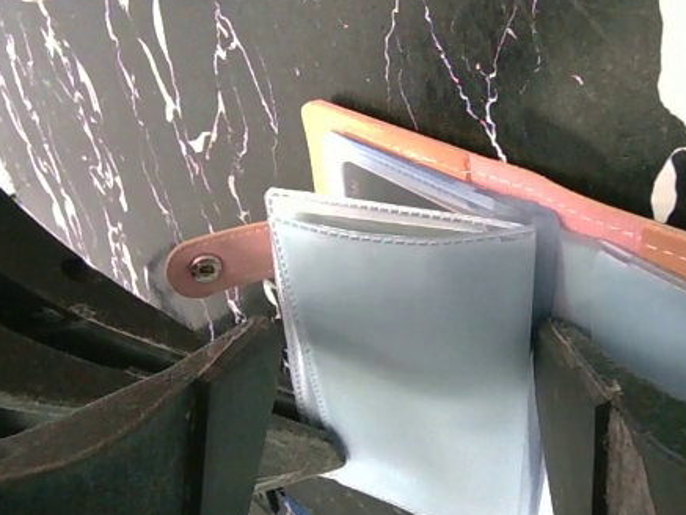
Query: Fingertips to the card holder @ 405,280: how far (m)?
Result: 0.019
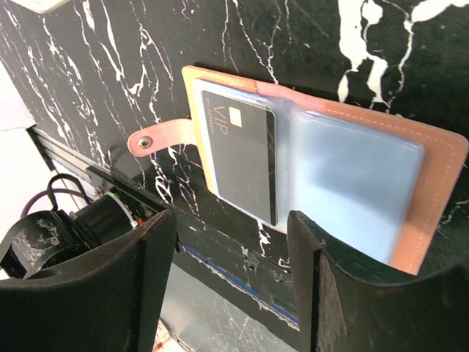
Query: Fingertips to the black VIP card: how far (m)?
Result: 0.060
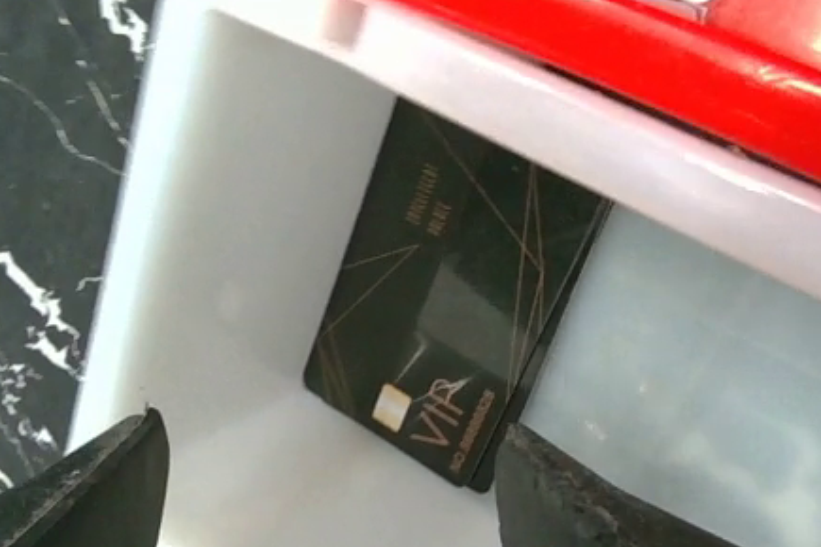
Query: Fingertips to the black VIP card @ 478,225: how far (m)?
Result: 0.067
